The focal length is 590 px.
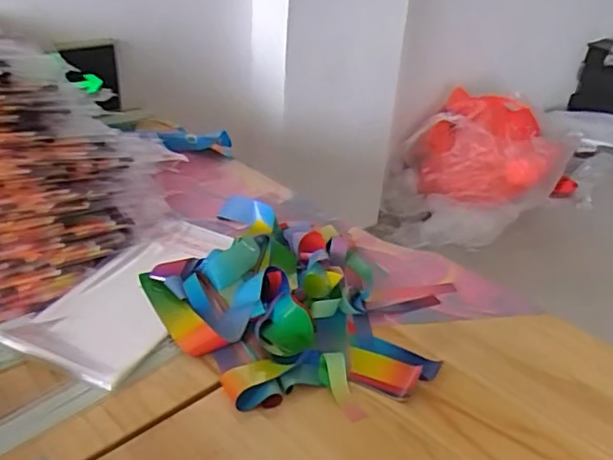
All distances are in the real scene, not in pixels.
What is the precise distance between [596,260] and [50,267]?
1713mm

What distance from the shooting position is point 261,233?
0.857m

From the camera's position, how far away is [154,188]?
100.1 centimetres

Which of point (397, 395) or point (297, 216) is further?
point (297, 216)

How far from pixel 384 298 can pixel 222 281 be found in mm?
217

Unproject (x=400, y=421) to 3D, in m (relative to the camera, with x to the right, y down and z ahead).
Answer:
(0.095, 0.193, 0.593)

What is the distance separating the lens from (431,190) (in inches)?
82.99

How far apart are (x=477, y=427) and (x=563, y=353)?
0.158 meters

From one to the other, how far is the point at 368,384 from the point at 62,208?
53.0 centimetres

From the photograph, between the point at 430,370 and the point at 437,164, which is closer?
the point at 430,370

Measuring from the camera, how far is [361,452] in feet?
1.832

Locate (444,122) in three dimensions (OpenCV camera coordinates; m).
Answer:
(0.508, -0.396, 2.166)

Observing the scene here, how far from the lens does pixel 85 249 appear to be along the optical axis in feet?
2.765

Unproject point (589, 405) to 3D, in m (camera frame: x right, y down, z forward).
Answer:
(0.293, 0.182, 0.608)

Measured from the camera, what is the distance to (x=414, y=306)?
76.0 cm

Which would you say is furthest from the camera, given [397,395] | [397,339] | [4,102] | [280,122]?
[280,122]

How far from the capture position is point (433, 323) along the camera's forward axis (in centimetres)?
72.4

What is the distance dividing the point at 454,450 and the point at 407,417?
2.16 inches

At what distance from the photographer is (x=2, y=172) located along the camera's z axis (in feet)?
2.826

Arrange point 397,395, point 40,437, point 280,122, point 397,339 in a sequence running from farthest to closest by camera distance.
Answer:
point 280,122 > point 397,339 > point 397,395 > point 40,437

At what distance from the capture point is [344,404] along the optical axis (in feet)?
1.983

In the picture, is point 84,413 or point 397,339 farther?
point 397,339

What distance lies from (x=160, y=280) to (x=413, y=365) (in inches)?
13.90
